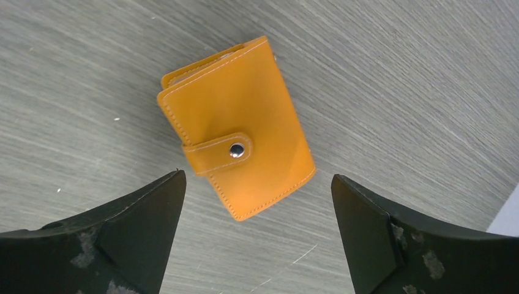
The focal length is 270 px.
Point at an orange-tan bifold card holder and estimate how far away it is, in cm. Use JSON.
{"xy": [224, 98], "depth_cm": 16.2}
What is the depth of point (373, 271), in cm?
9.3
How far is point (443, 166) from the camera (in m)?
0.276
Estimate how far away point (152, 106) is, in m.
0.168
